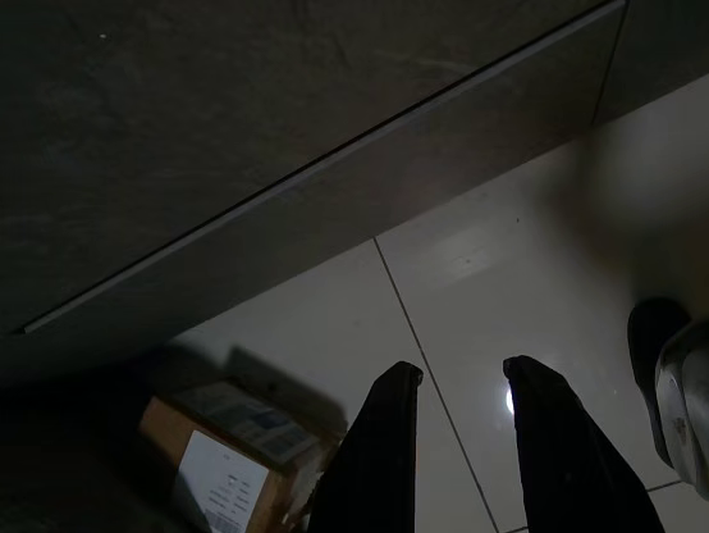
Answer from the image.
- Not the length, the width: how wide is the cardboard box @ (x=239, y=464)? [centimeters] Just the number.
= 22.6
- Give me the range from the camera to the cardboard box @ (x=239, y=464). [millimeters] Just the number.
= 573
